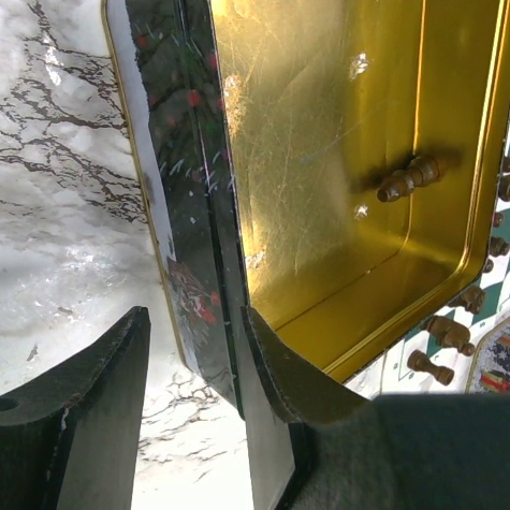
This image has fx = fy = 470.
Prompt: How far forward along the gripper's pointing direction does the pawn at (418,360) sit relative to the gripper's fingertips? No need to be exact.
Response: It's 9 cm.

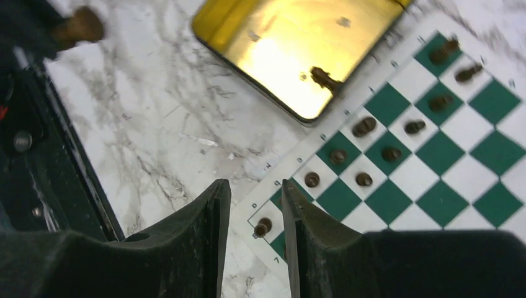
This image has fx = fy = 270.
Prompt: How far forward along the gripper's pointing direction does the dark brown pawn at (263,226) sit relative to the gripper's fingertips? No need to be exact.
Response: It's 5 cm.

